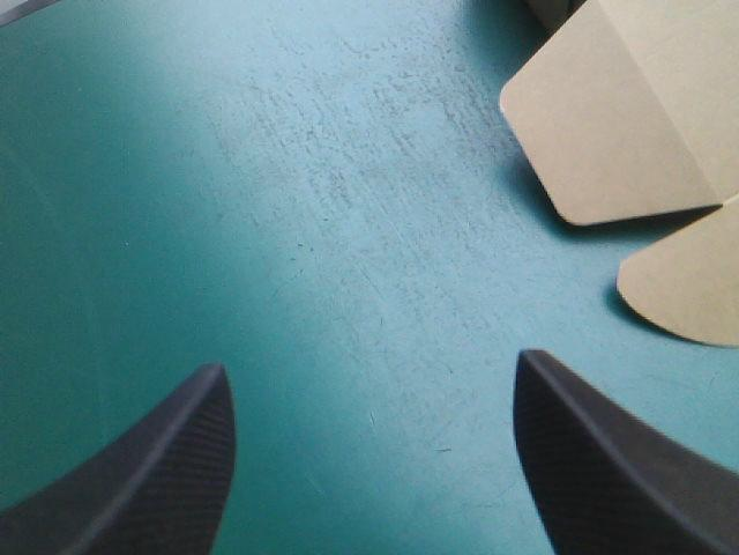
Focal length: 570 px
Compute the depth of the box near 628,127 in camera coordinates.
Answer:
14.4 in.
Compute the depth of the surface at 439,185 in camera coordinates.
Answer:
18.3 in.
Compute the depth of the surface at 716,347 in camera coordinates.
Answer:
15.1 in.
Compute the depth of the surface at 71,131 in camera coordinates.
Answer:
21.7 in.
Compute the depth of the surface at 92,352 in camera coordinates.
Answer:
17.3 in.
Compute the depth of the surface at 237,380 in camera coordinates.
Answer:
16.3 in.
